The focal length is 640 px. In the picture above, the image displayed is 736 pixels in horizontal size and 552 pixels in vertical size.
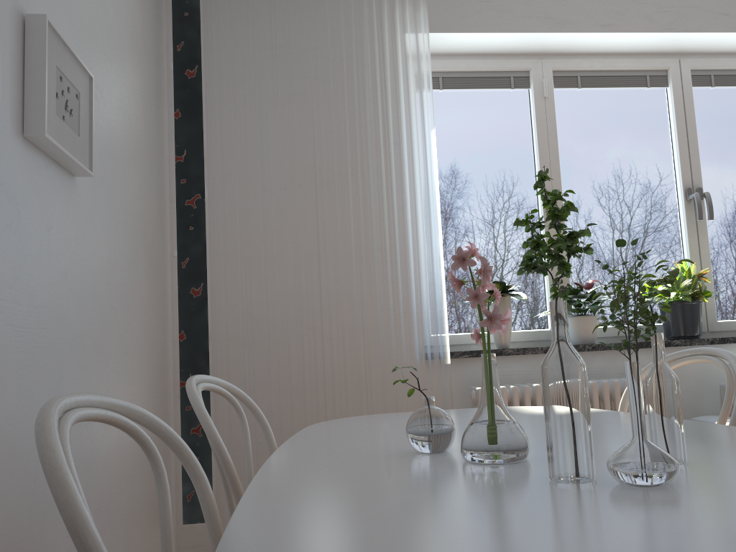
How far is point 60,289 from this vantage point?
1.52 metres

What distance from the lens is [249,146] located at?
9.18ft

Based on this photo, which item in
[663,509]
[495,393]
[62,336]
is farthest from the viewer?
[62,336]

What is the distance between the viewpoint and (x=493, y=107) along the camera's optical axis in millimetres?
3295

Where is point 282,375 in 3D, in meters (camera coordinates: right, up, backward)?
(-0.36, -0.38, -2.71)

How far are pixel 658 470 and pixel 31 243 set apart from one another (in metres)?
1.27

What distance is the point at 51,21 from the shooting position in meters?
1.40

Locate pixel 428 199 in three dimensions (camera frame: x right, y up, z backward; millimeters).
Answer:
(274, 395, -2874)

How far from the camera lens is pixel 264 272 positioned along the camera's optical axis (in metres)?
2.76

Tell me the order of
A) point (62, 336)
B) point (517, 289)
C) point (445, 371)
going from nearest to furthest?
point (62, 336) < point (445, 371) < point (517, 289)

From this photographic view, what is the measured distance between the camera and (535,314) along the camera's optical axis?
10.5 ft

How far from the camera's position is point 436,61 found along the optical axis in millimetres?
3250

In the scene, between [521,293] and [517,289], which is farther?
[517,289]

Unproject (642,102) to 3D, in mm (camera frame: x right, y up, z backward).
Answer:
(1453, 979, -3378)

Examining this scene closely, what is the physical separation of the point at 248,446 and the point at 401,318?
1.36 m

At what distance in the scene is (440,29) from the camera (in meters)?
3.04

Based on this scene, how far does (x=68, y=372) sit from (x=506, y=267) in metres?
2.21

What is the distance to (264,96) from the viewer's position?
2829mm

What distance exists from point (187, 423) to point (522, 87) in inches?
92.0

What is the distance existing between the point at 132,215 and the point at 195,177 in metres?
0.72

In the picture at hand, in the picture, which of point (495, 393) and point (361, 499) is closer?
point (361, 499)

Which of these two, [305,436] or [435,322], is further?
[435,322]

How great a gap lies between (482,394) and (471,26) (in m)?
2.51
